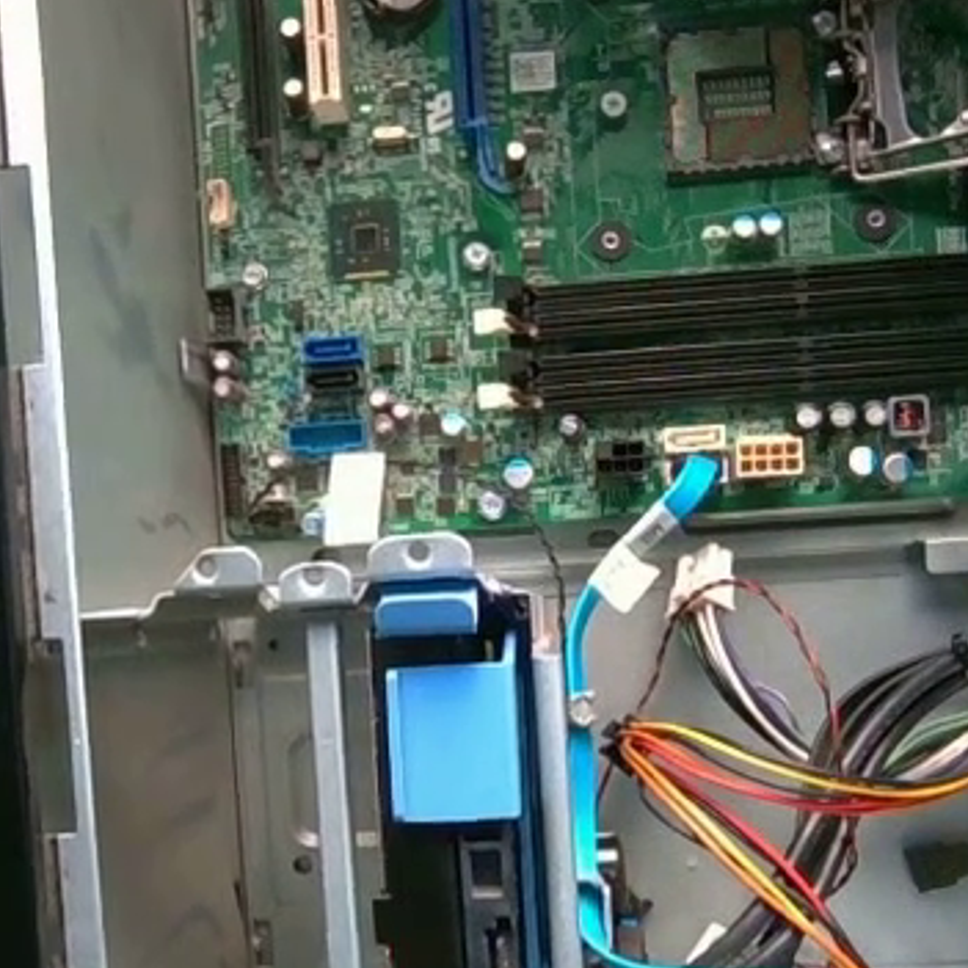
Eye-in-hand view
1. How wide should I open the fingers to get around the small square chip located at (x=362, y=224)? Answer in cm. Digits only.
2.1
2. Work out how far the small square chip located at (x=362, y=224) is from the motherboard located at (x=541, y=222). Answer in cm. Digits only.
5.3
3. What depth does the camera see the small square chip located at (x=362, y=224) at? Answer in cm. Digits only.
32.2
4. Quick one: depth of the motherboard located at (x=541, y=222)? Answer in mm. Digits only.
318
